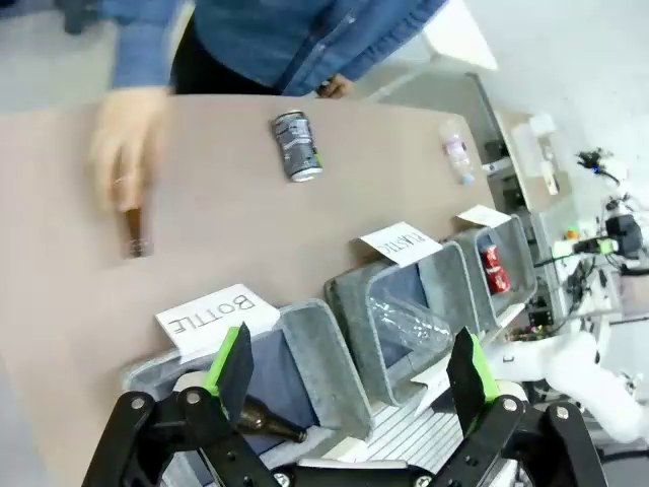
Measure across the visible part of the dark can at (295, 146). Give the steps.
Real span ≈ 5.4 cm
Endpoints: (281, 150), (312, 142)
Span in the image = sqrt((312 - 281)^2 + (150 - 142)^2) = 32 px
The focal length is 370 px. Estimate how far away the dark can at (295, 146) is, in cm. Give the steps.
Depth = focal length * real span / span in the image = 370 * 5.4 / 32 = 62.4 cm
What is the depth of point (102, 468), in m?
0.066
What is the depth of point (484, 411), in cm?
9.6
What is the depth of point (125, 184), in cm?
35.8
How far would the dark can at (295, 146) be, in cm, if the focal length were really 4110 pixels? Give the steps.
Depth = focal length * real span / span in the image = 4110 * 5.4 / 32 = 693.6 cm
